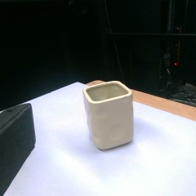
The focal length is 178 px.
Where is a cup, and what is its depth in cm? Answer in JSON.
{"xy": [108, 114], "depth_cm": 30.6}
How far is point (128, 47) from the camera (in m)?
1.50
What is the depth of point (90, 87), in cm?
36.0
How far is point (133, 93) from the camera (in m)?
0.61
